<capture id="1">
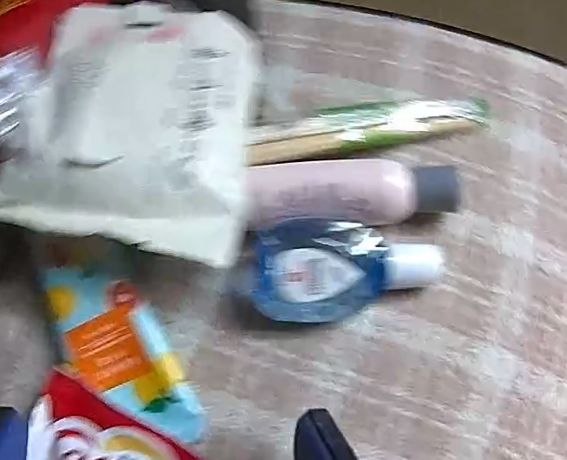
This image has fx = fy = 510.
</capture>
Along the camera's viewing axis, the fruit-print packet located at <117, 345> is 0.146 m out.
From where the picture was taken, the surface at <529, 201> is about 0.163 m away.
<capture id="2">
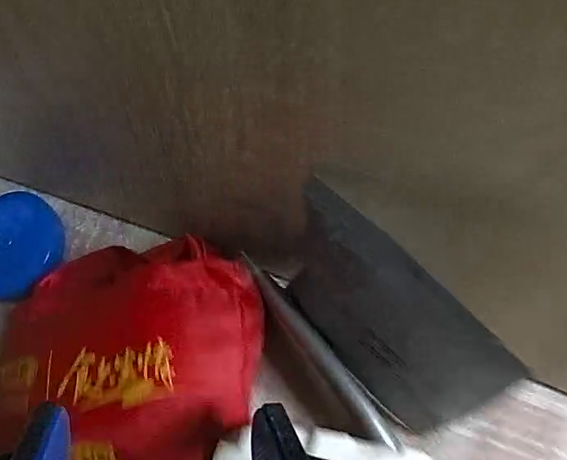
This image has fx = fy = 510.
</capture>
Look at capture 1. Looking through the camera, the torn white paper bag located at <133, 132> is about 0.140 m away.
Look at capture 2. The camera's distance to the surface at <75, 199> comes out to 0.196 m.
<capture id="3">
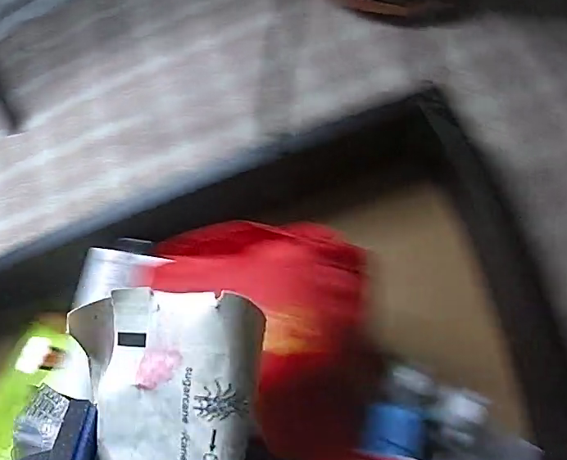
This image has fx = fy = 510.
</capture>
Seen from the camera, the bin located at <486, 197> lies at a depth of 0.214 m.
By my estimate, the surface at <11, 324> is 0.280 m from the camera.
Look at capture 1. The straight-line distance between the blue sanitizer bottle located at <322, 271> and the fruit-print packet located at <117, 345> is 0.066 m.
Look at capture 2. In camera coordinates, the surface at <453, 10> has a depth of 0.090 m.
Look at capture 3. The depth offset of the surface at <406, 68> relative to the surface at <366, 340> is 0.122 m.
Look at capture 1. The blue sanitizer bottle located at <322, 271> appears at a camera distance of 0.146 m.
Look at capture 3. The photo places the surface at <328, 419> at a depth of 0.173 m.
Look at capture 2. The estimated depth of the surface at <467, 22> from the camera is 0.091 m.
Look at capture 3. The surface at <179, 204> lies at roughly 0.252 m from the camera.
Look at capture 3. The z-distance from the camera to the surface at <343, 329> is 0.175 m.
